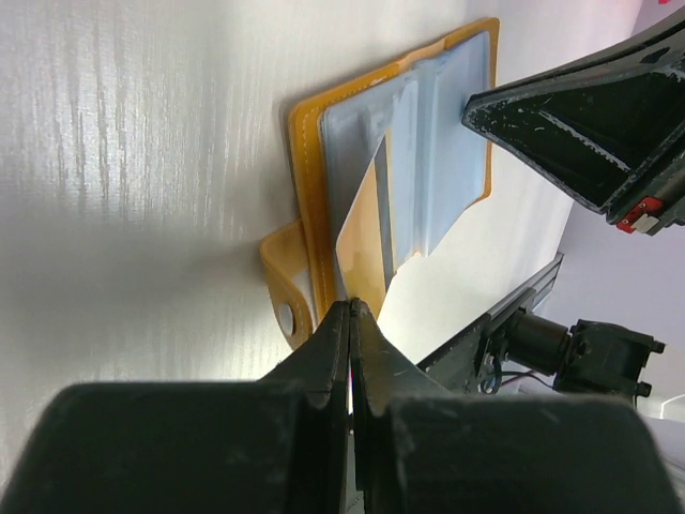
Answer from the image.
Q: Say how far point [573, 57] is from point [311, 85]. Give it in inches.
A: 13.8 inches
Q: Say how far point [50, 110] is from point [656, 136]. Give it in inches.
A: 8.1 inches
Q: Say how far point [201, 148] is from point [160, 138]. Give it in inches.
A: 0.5 inches
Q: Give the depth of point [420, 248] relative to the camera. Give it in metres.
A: 0.219 metres
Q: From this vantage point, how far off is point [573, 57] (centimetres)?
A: 37.8 centimetres
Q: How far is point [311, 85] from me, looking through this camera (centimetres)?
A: 13.3 centimetres
